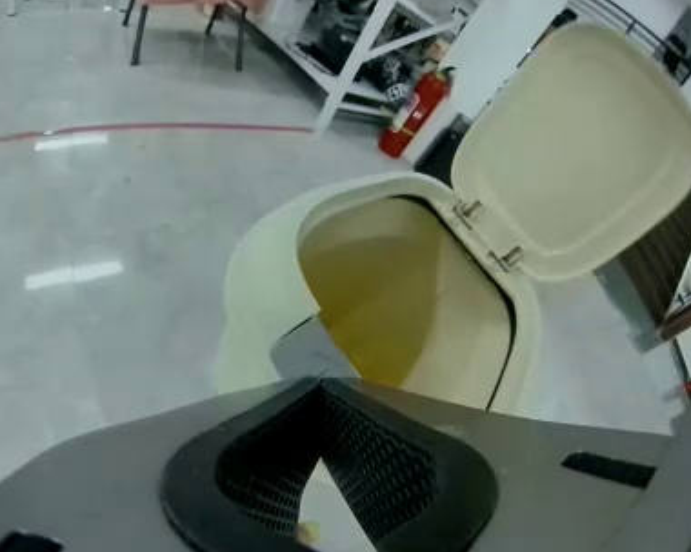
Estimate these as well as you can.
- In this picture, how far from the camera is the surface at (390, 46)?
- 85.4 centimeters
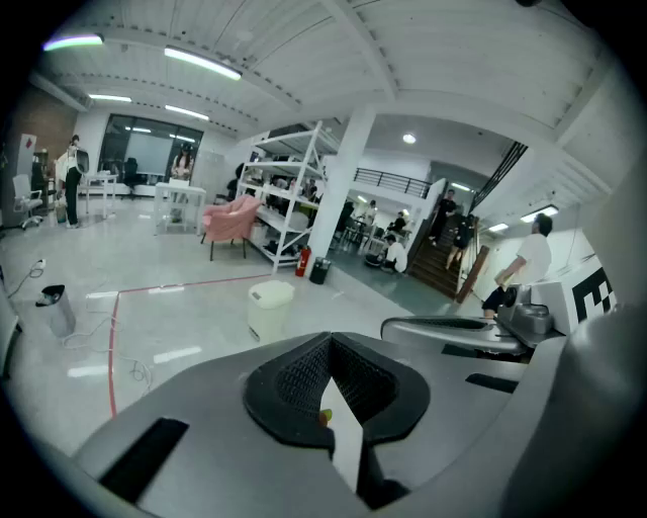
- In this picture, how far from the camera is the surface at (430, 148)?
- 480.8 centimeters
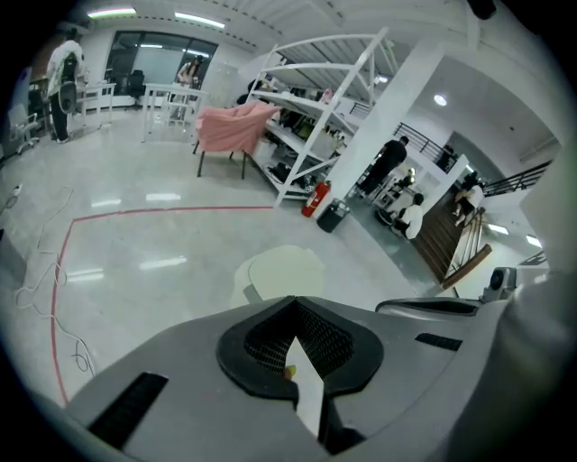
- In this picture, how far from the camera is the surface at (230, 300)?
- 58.7 centimeters
